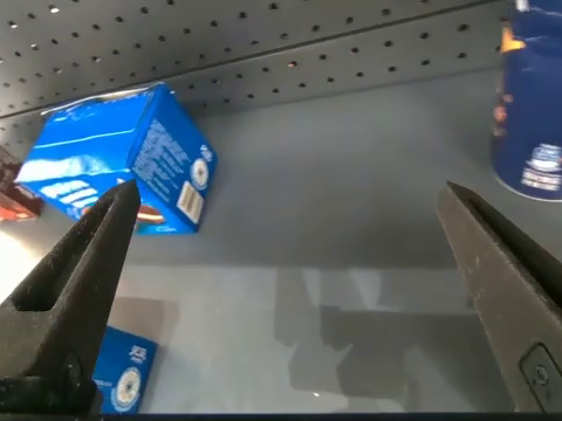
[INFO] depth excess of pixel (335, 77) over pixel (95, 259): 0.238 m
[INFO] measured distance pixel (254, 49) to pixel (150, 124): 0.114 m
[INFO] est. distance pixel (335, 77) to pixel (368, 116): 0.044 m
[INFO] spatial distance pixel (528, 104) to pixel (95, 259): 0.208 m
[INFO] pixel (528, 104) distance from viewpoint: 0.195 m
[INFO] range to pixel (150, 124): 0.255 m
